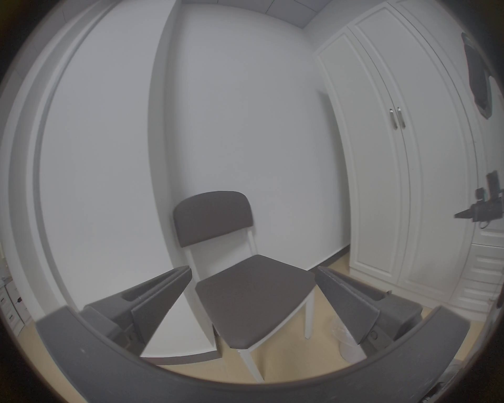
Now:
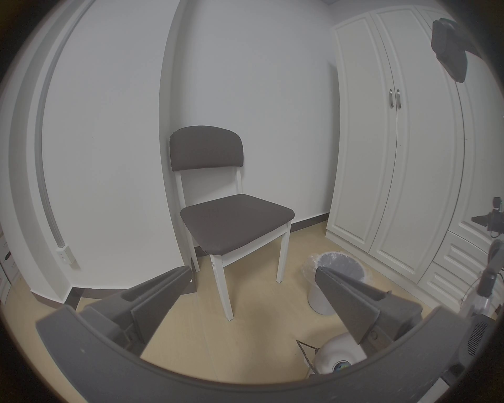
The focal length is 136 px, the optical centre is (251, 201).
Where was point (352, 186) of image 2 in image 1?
[370, 220]
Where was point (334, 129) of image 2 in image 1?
[338, 159]
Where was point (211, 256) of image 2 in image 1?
[236, 349]
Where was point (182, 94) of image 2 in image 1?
[180, 160]
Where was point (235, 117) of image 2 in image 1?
[238, 175]
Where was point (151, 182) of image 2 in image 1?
[161, 270]
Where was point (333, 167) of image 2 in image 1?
[344, 198]
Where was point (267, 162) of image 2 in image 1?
[278, 213]
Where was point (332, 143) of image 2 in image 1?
[338, 174]
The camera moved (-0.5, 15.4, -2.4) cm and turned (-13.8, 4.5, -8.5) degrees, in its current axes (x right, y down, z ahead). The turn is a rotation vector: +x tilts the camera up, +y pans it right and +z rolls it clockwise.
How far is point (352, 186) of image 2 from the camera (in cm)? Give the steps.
Same point in image 1: (370, 220)
Lens distortion: too large to triangulate
Depth by eye ≈ 79.0 cm
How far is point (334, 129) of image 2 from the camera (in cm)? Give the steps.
Same point in image 1: (338, 159)
Lens distortion: too large to triangulate
Depth by eye ≈ 104.5 cm
